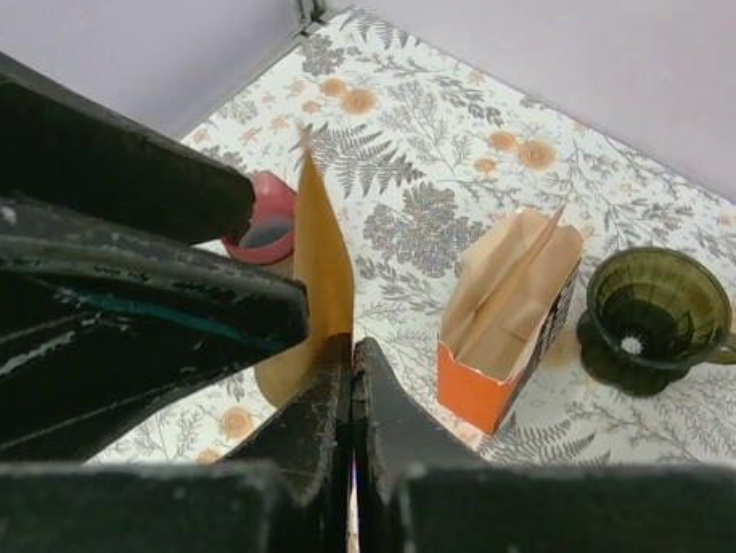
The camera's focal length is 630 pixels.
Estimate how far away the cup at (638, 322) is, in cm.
48.4
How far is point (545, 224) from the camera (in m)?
0.491
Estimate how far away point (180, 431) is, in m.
0.561
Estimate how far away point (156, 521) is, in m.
0.032
